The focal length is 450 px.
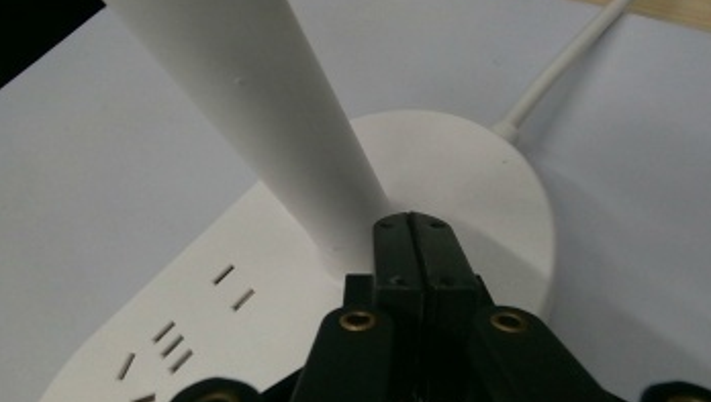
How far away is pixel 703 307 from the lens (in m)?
0.115

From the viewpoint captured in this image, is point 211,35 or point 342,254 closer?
point 211,35

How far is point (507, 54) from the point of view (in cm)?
18.9

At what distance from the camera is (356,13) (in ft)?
0.801

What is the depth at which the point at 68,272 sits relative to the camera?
0.696 ft

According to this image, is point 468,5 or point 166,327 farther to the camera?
point 468,5

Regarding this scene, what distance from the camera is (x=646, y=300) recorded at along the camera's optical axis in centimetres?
12.0

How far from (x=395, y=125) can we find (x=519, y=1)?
0.108 meters

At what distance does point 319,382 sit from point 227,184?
0.532 feet

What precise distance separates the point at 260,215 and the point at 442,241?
7.7 centimetres

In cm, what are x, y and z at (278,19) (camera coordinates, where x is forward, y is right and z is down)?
(6.8, -1.2, -2.8)

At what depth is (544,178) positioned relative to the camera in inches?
6.02

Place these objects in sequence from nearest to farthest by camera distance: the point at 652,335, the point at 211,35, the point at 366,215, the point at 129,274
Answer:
the point at 211,35, the point at 366,215, the point at 652,335, the point at 129,274

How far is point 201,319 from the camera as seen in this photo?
0.432 ft

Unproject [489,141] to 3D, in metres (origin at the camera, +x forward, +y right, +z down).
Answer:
(0.131, 0.040, -0.017)

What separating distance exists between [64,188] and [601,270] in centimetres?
26.8

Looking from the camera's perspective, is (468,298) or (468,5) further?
(468,5)

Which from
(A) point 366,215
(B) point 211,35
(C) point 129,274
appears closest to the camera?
(B) point 211,35

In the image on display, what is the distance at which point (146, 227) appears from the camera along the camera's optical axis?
20.9cm

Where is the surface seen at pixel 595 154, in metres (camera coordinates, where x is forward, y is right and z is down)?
(0.150, 0.082, -0.016)

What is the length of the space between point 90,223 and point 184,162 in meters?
0.058

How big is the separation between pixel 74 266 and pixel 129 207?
0.037 meters

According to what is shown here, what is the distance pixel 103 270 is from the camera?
204 millimetres
